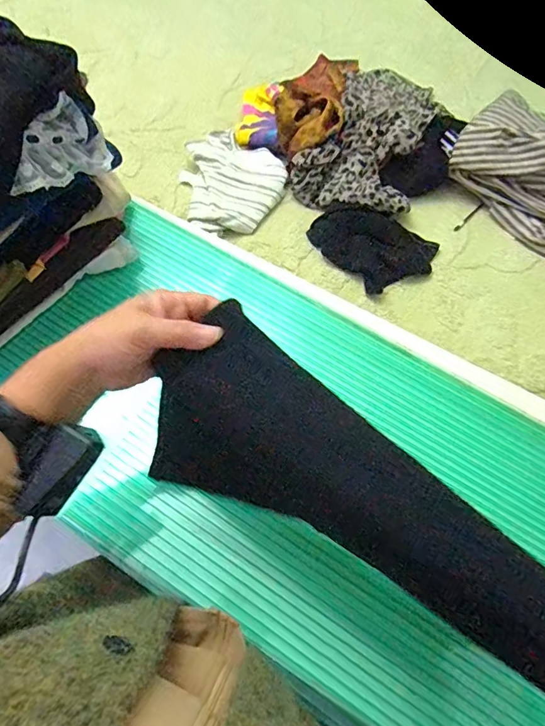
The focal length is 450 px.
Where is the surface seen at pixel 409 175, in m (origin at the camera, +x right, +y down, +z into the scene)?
(0.245, -0.336, 0.810)

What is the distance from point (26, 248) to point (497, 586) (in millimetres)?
605

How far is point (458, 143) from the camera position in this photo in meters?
0.765

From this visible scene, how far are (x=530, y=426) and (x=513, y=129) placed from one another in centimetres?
49.1

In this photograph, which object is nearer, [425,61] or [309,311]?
[309,311]

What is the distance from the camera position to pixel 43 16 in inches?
37.54

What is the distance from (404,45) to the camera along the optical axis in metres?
1.013

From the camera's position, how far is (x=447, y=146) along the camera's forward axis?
2.559 ft

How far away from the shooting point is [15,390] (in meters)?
0.337

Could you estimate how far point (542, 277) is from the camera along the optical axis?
74.5cm

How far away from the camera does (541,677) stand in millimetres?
374

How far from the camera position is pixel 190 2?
1.047m

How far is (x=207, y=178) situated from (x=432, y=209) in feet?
1.294

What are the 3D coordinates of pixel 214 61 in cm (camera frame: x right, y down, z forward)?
(-12.4, -64.0, 96.0)

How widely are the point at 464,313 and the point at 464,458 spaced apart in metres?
0.234

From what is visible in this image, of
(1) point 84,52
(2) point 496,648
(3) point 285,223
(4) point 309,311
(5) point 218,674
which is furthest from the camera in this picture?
(1) point 84,52

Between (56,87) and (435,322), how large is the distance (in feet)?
1.850

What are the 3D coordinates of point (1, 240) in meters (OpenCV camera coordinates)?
(-0.286, -0.129, 0.477)

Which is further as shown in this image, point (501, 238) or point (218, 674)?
point (501, 238)

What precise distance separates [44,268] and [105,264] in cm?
9.0

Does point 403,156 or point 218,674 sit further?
point 403,156

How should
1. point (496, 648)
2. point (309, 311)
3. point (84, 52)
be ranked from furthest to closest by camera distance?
point (84, 52) > point (309, 311) > point (496, 648)

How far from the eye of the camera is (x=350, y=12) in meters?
1.063
